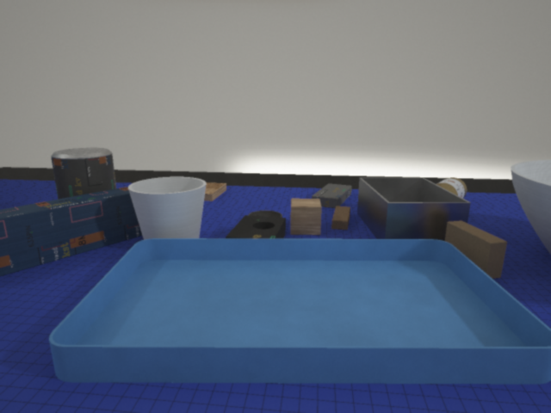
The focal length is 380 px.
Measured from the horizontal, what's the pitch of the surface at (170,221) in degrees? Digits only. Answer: 80
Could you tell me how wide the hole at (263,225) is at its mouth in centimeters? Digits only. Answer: 3
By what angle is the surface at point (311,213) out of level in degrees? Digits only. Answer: 90
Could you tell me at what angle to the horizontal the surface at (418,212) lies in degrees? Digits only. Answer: 90
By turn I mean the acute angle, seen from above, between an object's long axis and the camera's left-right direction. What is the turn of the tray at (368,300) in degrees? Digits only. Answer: 0
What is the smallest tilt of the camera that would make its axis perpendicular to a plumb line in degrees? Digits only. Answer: 16
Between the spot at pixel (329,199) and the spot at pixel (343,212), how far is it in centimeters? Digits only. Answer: 7
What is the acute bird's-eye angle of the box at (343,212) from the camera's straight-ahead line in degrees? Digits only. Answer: 13
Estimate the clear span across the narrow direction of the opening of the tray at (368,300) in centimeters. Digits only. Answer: 19
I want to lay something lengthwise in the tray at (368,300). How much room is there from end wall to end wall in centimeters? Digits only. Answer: 34
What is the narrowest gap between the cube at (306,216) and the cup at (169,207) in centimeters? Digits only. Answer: 11
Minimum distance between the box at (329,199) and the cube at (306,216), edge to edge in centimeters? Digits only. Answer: 9
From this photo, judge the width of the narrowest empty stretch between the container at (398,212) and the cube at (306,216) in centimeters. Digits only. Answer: 7
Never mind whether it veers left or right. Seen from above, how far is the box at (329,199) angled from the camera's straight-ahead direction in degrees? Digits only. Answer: 23
